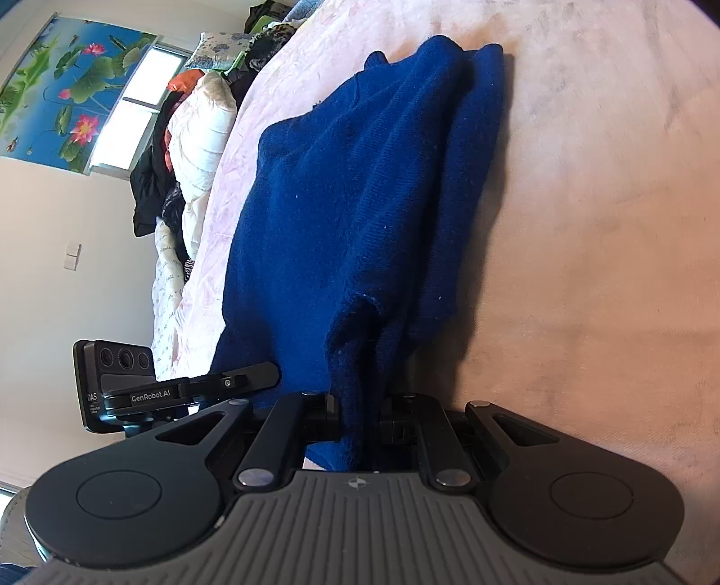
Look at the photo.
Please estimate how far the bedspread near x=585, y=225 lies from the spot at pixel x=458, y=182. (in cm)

5.4 cm

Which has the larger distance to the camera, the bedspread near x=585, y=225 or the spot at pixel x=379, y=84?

the spot at pixel x=379, y=84

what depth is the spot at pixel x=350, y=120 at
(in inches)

7.4 in

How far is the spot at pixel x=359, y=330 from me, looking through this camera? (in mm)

107 mm

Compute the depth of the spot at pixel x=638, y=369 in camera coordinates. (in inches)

2.9 in

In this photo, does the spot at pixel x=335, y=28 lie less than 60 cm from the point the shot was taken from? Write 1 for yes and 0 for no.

1

